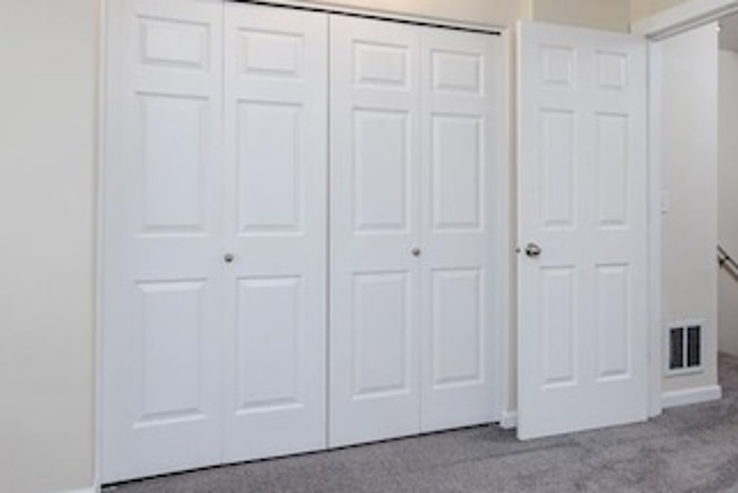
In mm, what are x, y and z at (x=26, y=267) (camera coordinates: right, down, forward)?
(-1229, 67, 2679)

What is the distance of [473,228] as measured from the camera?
338 cm

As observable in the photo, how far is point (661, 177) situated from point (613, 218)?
59 centimetres

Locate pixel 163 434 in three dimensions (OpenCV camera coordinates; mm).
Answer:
(-840, 791, 3038)

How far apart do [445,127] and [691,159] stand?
1.70 meters

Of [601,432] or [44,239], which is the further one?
[601,432]

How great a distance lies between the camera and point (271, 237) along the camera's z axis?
3124mm

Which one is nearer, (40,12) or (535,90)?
(40,12)

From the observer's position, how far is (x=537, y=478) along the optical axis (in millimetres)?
2764

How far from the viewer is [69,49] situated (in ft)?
8.82

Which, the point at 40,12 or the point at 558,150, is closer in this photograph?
the point at 40,12

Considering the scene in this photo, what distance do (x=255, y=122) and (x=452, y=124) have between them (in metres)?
0.96

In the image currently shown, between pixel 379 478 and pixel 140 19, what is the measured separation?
7.14 ft

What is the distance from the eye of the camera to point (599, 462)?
2.90m

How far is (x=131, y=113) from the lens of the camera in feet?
9.64

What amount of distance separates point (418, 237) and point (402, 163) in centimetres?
37

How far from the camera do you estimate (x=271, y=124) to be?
122 inches

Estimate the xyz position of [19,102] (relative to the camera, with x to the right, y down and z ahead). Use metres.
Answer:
(-1.26, -0.54, 2.65)

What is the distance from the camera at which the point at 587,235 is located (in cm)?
329

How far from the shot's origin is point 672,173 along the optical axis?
12.4ft

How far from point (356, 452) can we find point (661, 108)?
8.08 feet
